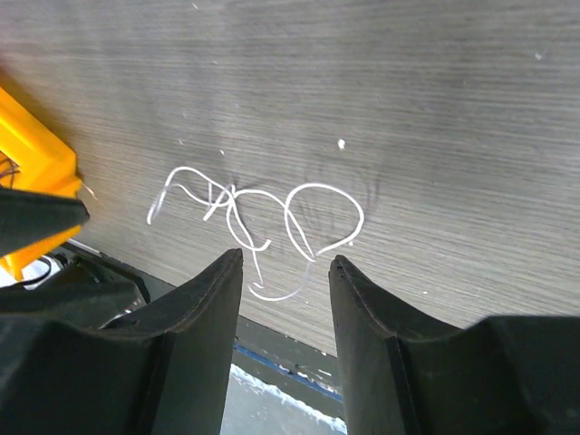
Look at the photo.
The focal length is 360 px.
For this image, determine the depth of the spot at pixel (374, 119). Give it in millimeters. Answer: 155 mm.
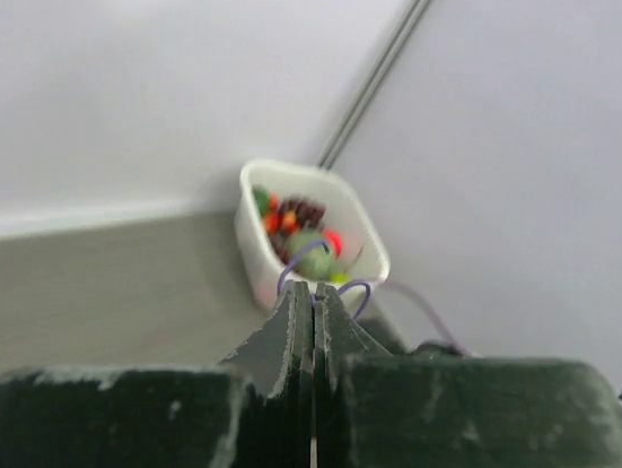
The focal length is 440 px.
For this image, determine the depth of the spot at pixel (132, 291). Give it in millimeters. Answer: 797 mm.
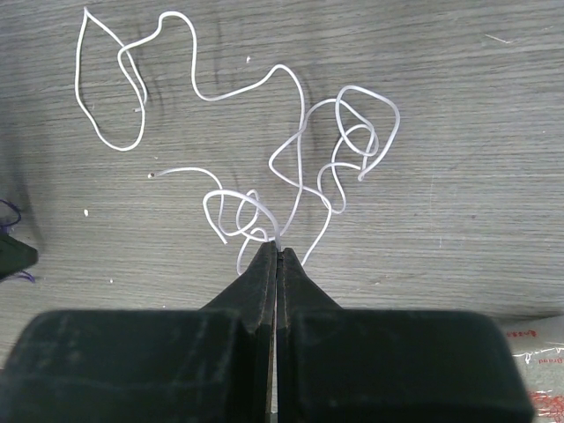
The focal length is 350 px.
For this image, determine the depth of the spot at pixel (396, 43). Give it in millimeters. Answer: 180 mm.
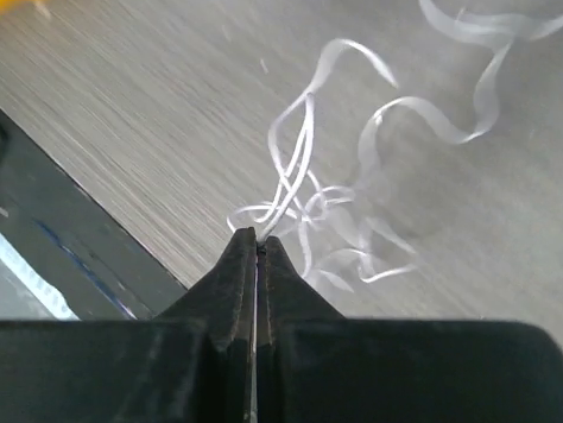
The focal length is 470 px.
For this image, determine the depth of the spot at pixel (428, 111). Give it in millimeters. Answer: 264 mm.
